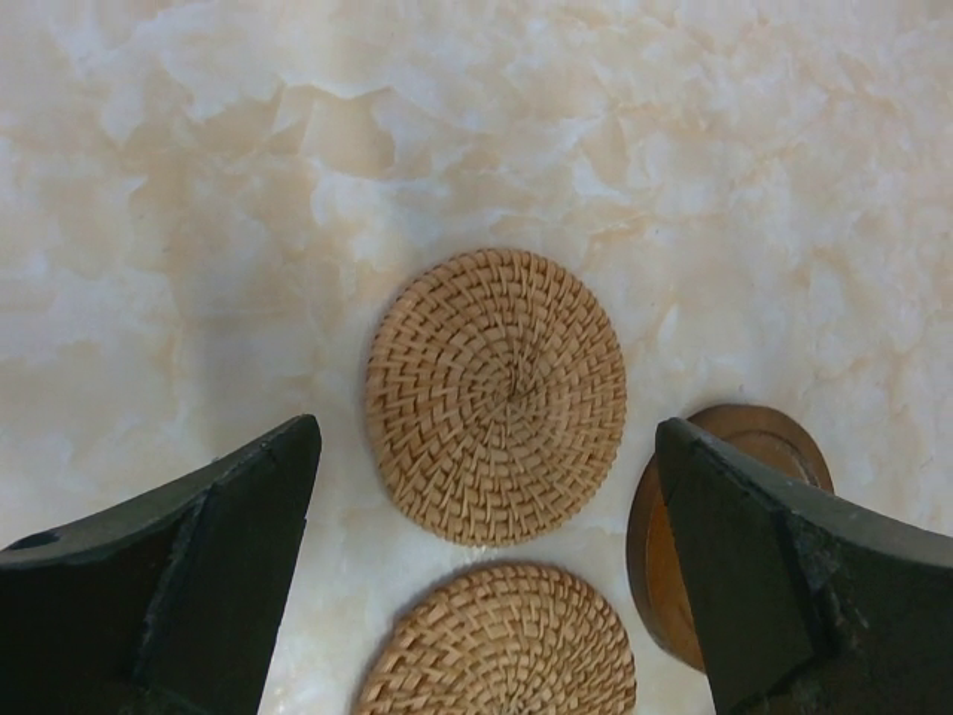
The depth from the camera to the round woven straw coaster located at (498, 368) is 19.6 centimetres.
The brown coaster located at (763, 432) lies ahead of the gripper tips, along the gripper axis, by 5.0 centimetres.
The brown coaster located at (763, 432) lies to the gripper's right.
